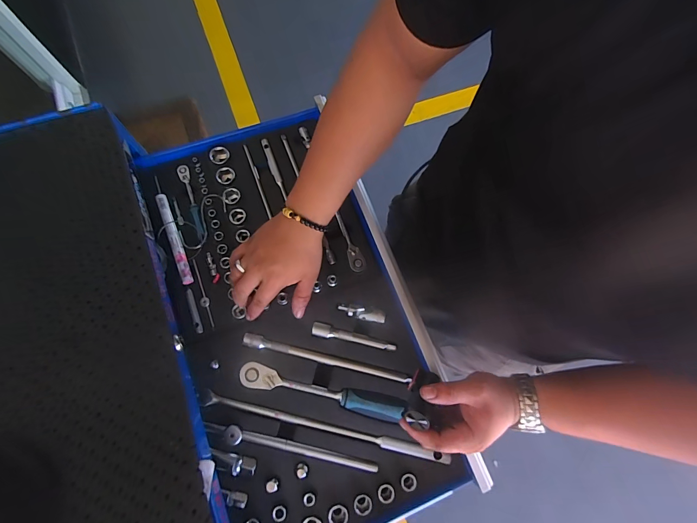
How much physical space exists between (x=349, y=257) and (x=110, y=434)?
13.75 inches

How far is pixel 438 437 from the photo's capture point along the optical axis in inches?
13.65

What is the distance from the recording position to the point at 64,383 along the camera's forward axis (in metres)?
0.356

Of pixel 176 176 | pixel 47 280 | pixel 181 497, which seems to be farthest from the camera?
pixel 176 176

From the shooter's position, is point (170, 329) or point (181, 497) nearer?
point (181, 497)

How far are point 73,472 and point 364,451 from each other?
1.042ft

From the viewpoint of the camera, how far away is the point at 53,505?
1.062 ft

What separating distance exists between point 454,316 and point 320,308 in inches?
7.71

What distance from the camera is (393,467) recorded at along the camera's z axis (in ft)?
1.399

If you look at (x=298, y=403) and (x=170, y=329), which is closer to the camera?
(x=170, y=329)

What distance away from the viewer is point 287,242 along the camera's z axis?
1.320ft

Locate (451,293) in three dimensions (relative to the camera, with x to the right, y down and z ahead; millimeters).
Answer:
(154, 47, 491)

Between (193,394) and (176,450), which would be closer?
(176,450)

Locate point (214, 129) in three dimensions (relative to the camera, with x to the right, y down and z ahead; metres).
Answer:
(-0.646, -0.638, 1.594)

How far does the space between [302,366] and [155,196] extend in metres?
0.328

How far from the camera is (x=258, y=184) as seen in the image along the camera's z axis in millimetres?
519

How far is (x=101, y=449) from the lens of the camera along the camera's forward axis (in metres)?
0.342

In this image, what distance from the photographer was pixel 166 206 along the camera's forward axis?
0.488 meters

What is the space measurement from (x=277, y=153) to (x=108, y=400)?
0.400 m

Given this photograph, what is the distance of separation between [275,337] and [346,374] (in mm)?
112

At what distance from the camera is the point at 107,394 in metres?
0.357

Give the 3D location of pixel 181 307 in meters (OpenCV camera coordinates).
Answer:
(-0.235, 0.065, 0.464)

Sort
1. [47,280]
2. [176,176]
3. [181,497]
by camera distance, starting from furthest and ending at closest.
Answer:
[176,176]
[47,280]
[181,497]
